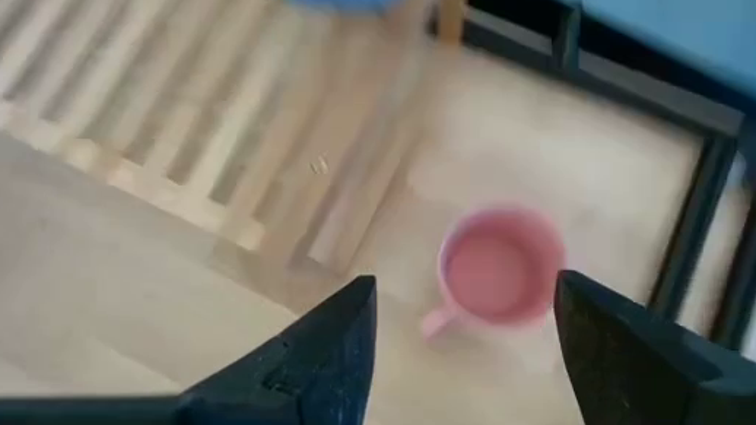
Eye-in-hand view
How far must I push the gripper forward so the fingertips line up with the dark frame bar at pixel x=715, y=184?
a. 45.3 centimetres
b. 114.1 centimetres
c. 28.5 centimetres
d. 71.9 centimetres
c
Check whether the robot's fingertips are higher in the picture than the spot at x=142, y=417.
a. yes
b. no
a
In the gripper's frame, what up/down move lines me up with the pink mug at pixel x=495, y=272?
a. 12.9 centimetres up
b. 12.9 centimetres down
b
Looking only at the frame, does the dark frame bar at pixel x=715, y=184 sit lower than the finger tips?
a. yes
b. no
b
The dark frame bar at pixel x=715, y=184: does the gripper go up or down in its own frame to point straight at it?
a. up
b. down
b
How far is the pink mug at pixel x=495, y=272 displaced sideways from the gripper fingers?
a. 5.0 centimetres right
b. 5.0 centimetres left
a
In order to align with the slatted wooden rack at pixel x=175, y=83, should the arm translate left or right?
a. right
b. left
b
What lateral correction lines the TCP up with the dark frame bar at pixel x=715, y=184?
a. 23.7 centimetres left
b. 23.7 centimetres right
b
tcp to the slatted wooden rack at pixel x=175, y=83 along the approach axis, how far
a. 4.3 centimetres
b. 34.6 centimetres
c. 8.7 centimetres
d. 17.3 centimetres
d
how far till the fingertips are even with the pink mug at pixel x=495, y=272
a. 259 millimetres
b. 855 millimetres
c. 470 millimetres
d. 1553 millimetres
a
